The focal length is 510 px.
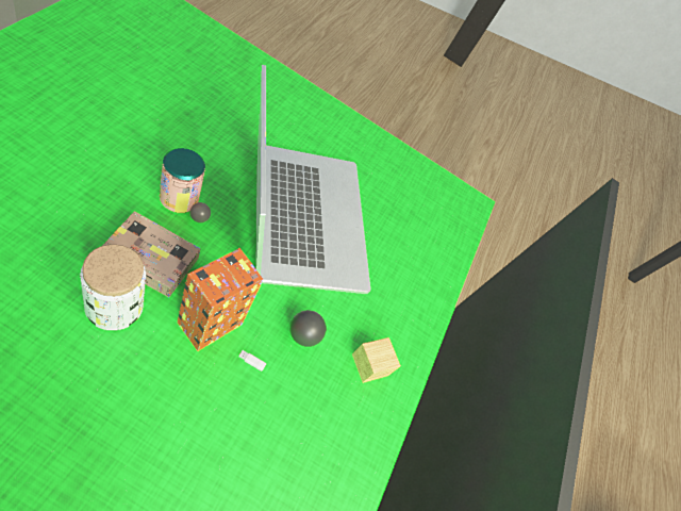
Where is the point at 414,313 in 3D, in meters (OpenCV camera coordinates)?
(0.154, 0.121, 1.071)

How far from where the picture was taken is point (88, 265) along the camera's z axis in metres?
0.745

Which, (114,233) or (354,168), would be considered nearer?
(114,233)

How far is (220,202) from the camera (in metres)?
1.046

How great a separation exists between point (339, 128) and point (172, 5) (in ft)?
1.731

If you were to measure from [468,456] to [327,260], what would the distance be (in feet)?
1.579

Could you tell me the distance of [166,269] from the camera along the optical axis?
2.916 ft

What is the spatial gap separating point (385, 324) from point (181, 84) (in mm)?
711

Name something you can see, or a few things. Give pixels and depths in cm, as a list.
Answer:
- jar (113, 286): 74.2 cm
- ball (200, 212): 97.4 cm
- box (156, 251): 90.0 cm

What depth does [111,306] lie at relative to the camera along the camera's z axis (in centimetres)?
76.4

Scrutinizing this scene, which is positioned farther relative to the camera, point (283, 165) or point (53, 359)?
point (283, 165)

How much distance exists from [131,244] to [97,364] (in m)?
0.209

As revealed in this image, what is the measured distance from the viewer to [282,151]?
1160 mm

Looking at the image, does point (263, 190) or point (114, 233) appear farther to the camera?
point (114, 233)

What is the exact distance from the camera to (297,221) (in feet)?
3.520

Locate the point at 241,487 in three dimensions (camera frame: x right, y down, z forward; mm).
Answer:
(-153, 355, 789)

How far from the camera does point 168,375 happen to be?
2.746 ft

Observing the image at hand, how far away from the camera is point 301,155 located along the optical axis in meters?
1.174
